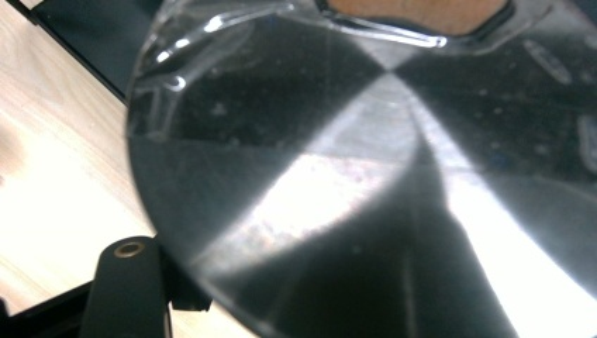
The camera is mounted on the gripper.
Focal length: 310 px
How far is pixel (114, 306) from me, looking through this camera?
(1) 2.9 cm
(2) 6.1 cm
2

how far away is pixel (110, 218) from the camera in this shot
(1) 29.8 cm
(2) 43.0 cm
2

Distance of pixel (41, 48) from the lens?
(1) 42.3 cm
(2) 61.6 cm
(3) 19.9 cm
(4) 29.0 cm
1

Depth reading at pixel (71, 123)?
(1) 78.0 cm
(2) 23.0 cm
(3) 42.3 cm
3

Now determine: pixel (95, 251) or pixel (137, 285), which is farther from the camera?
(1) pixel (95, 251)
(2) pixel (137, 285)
1

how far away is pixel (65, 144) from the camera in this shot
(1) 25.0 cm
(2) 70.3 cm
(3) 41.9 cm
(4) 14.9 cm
3

